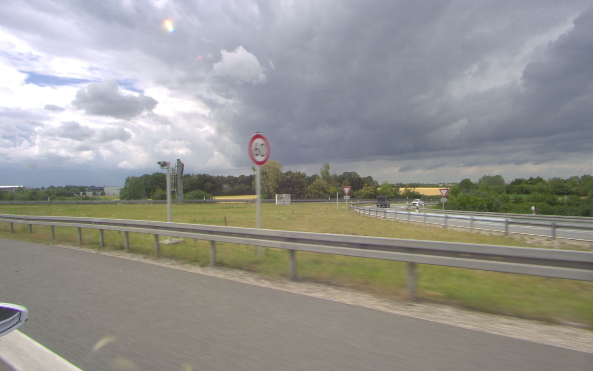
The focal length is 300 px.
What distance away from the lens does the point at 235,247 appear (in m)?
9.72

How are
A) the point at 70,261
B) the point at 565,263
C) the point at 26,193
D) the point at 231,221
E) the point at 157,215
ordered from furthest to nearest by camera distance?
the point at 26,193, the point at 157,215, the point at 231,221, the point at 565,263, the point at 70,261

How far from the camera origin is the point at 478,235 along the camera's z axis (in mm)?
14678

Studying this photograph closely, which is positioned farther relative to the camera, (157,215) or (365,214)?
(365,214)

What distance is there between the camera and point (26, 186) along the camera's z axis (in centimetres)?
6523

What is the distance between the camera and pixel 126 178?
211 feet

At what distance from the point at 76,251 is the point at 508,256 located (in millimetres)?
12156

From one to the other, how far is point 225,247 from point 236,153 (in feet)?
14.0

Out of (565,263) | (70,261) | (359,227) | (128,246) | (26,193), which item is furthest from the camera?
(26,193)

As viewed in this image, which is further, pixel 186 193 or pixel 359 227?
pixel 186 193

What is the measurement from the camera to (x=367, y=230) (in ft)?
53.5

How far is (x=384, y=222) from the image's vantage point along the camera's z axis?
907 inches

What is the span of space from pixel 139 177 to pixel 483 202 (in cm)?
7644

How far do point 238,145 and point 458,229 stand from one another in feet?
49.0

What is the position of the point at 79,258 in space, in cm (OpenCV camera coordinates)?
(-501, 148, 697)

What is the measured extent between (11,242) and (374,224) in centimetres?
1816

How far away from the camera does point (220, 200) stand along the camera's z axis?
2226 inches

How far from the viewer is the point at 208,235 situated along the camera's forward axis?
6.25 meters

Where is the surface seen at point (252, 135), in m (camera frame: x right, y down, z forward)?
(-1.02, -1.22, 6.99)

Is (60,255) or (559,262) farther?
(559,262)

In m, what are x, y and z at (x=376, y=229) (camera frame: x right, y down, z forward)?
(4.42, 2.05, 16.75)

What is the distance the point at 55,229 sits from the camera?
12.3 meters

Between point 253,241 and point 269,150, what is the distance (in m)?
2.62
